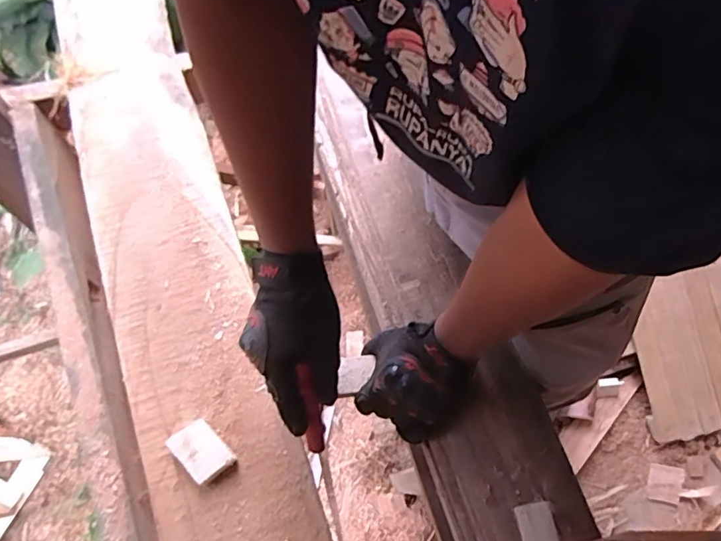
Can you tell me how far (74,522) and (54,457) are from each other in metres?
0.249

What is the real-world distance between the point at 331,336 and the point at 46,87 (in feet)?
2.048

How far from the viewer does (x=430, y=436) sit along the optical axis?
0.585m

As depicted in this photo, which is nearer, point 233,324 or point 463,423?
point 463,423

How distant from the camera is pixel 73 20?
0.893m

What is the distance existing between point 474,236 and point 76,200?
1.882 feet

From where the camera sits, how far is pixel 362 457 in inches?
48.42

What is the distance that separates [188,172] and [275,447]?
0.387m

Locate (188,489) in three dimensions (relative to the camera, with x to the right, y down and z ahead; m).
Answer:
(-0.185, 0.241, 0.566)

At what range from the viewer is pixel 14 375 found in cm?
204.9

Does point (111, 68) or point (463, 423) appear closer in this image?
point (463, 423)

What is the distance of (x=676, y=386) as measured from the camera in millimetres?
1131

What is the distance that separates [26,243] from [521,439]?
220.7 cm

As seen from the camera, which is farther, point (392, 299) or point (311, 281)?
point (392, 299)

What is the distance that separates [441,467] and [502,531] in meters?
0.095

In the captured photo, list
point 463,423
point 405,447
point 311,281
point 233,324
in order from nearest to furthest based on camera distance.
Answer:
point 311,281, point 463,423, point 233,324, point 405,447

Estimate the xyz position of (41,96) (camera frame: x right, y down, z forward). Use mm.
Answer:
(-465, -248, 856)

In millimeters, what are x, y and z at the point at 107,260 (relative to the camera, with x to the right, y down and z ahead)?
(-313, -6, 695)

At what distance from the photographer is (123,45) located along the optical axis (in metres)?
0.871

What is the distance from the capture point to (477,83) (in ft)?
0.953

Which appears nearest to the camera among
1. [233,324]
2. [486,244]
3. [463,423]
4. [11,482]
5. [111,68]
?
[486,244]

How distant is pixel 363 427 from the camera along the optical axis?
1229 millimetres

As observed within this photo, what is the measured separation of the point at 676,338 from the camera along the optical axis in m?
1.144
